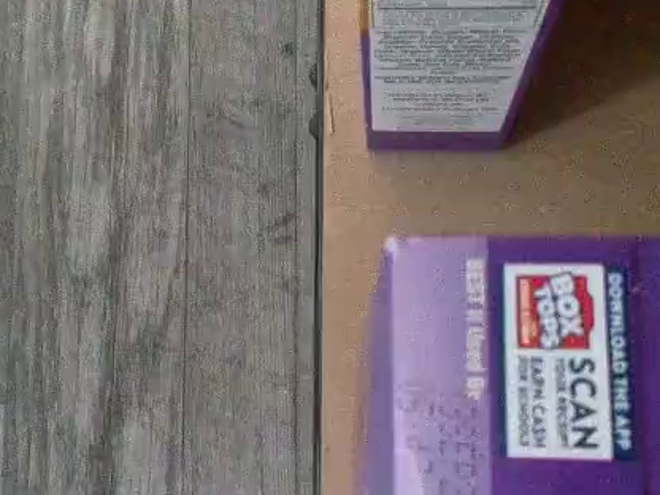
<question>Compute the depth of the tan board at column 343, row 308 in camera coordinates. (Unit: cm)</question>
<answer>33.1 centimetres</answer>
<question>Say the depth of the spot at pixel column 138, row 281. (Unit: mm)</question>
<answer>406 millimetres</answer>
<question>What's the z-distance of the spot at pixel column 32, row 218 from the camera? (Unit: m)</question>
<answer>0.414 metres</answer>
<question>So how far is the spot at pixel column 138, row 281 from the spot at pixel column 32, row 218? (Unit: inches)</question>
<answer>2.2 inches</answer>
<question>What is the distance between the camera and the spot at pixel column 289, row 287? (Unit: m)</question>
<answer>0.404 metres</answer>
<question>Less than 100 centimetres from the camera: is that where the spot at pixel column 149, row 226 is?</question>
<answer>yes</answer>
